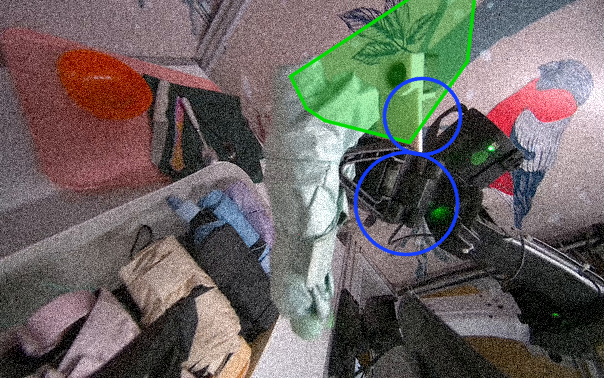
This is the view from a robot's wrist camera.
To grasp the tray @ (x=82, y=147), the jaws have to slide left.
